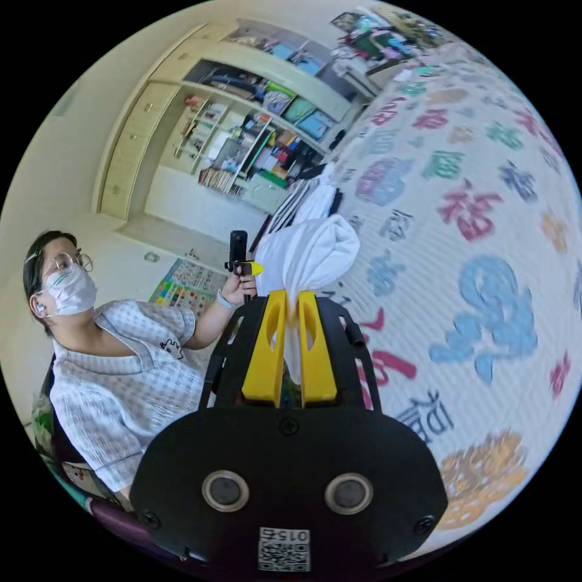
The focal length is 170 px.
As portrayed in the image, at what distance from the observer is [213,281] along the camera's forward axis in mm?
1691

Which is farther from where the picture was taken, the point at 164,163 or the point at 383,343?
the point at 164,163

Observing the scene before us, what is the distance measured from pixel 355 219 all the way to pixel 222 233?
2.429 meters

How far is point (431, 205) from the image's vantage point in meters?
0.207

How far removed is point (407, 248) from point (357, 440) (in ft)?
0.973

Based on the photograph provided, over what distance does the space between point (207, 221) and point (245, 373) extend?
2.670m

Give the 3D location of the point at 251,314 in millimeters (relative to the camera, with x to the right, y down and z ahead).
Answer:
(-23, 11, 96)

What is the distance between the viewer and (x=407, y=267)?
0.237 meters

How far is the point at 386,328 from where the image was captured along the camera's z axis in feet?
0.799

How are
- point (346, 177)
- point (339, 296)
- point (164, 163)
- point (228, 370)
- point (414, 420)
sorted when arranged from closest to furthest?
1. point (228, 370)
2. point (414, 420)
3. point (339, 296)
4. point (346, 177)
5. point (164, 163)

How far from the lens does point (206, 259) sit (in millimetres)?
1915

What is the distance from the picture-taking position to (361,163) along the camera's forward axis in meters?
0.392

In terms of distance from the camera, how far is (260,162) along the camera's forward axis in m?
1.680

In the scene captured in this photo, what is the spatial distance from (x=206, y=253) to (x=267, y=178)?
3.958ft

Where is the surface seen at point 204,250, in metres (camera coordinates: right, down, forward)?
(-1.138, -0.582, 2.025)

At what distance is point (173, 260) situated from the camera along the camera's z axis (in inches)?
61.76

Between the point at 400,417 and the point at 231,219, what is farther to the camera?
the point at 231,219

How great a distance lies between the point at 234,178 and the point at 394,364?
215.0 centimetres

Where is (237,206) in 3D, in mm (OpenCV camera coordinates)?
(-740, -1242, 2139)

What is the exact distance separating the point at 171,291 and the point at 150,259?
0.516 meters

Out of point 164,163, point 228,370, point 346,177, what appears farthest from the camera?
point 164,163

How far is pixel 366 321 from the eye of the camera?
0.279 metres
